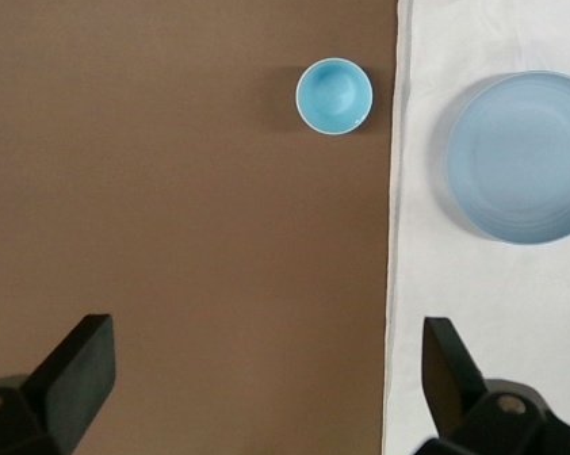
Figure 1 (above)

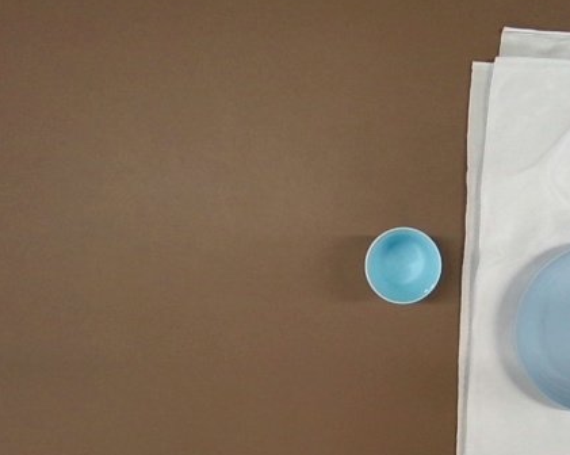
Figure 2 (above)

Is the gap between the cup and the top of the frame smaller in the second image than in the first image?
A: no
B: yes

A

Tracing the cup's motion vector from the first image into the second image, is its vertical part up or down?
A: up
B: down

B

